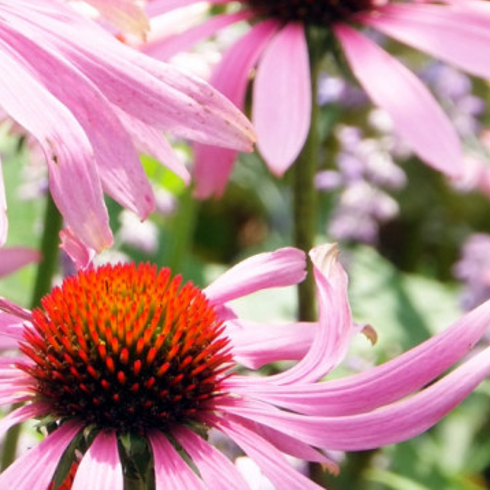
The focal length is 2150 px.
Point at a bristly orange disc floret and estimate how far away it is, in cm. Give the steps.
Position in the image: (126, 349)
Edges: (21, 342), (231, 359)
Apparent size = √((231 - 21)² + (359 - 342)²) = 211 px
Physical size ≈ 2.9 cm
Depth = focal length · physical size / apparent size = 2150 · 2.9 / 211 = 29.5 cm
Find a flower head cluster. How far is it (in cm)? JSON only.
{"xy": [145, 383], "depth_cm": 29.3}
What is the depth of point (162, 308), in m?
0.303
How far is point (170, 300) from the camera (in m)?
0.304
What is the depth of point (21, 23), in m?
0.308
